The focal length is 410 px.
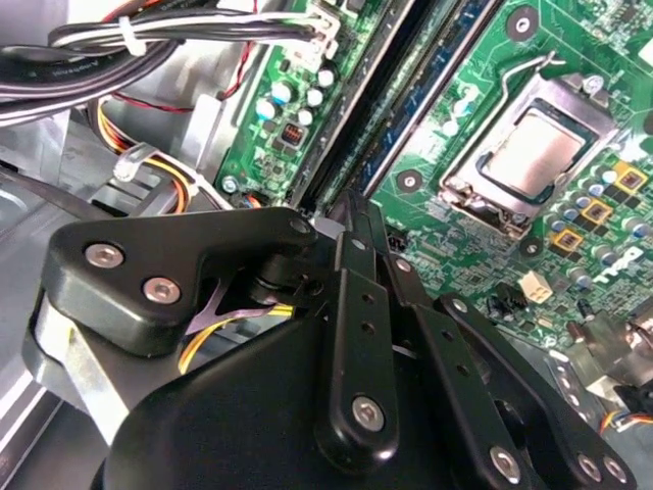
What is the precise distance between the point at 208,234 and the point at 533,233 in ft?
0.549

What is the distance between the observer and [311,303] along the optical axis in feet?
0.363

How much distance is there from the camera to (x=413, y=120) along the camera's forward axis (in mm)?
169

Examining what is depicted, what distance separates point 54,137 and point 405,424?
147 millimetres

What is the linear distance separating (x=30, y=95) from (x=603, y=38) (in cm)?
19.5

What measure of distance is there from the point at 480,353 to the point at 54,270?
4.01 inches

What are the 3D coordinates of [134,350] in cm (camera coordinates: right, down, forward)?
(-3.4, 1.9, 7.2)

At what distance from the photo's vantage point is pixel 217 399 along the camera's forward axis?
6.3cm

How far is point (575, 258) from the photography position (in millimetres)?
207

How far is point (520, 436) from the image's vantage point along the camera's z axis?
9.6 centimetres

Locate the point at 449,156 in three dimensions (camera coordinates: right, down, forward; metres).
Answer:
(0.056, -0.038, 0.182)

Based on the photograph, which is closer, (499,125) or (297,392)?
(297,392)

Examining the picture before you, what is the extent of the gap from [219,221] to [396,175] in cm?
10.7

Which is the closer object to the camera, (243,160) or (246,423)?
(246,423)

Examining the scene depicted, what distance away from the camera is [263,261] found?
4.33 inches

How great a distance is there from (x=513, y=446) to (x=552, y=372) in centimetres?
20.2

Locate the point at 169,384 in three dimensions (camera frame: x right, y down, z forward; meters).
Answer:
(-0.025, 0.023, 0.064)

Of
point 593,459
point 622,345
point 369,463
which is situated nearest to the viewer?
point 369,463

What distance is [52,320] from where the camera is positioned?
0.244 feet

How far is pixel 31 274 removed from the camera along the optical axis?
0.116 m

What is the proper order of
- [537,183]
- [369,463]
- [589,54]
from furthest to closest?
1. [537,183]
2. [589,54]
3. [369,463]

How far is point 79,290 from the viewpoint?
6.9 cm
